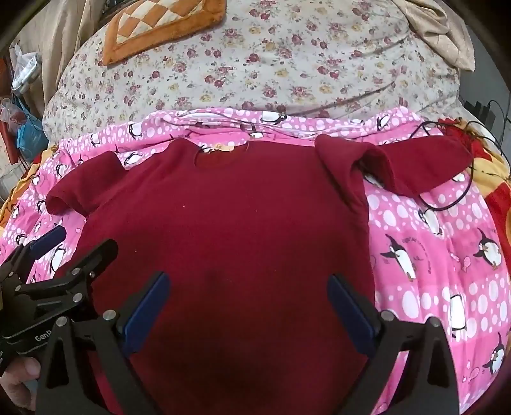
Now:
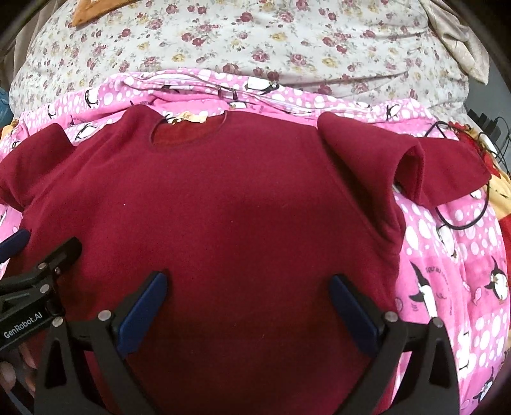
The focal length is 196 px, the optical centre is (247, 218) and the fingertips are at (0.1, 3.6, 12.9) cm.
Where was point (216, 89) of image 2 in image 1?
[238, 124]
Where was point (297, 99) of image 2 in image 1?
[301, 125]
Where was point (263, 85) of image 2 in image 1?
[274, 117]
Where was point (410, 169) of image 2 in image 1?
[382, 168]
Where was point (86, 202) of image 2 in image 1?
[147, 210]
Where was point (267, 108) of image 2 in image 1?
[279, 135]
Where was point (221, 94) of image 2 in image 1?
[243, 127]
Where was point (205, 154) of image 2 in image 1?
[236, 174]
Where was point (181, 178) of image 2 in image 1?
[214, 194]
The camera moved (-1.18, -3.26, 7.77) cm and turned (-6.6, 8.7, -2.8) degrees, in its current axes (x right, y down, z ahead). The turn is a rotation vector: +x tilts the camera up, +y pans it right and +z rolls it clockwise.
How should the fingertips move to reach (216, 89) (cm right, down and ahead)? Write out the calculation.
In image 1: (238, 124)
Lens distortion: too large to triangulate
Depth by eye: about 25.1 cm
Right of the camera: about -4.7 cm
Down from the camera: about -19.7 cm
From the fingertips = (right, down, depth) - fingertips = (-4.7, -19.7, 25.1) - (0.1, 3.6, 12.9) = (-4.8, -23.3, 12.2) cm
Between the fingers? no
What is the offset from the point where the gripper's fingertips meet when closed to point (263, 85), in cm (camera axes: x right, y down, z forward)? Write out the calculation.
In image 1: (274, 117)
Lens distortion: too large to triangulate
Depth by eye: about 24.9 cm
Right of the camera: about 2.4 cm
Down from the camera: about -20.3 cm
From the fingertips = (right, down, depth) - fingertips = (2.4, -20.3, 24.9) - (0.1, 3.6, 12.9) = (2.3, -23.9, 12.0) cm
Between the fingers? no
